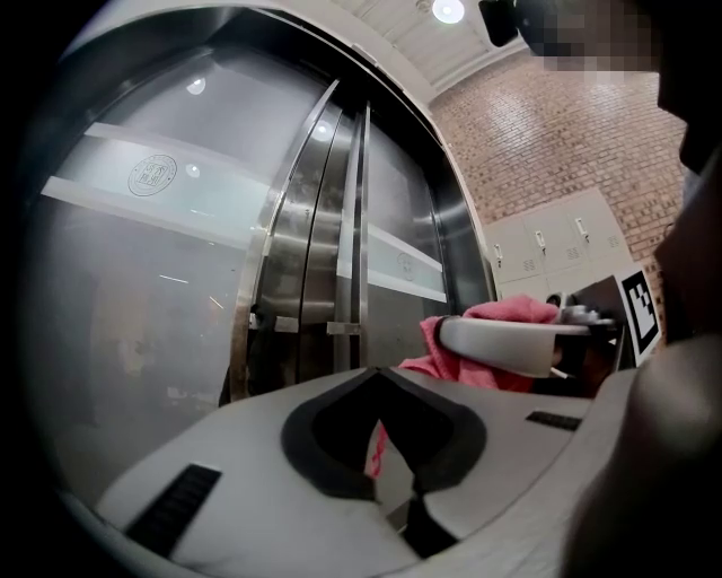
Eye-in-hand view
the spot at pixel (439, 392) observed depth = 7 centimetres
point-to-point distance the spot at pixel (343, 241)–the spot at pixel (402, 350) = 43 centimetres
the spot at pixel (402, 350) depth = 59 centimetres
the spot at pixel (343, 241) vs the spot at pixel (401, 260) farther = the spot at pixel (401, 260)
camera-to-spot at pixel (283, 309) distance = 35 centimetres
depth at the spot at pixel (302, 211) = 42 centimetres
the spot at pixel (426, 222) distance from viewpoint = 96 centimetres
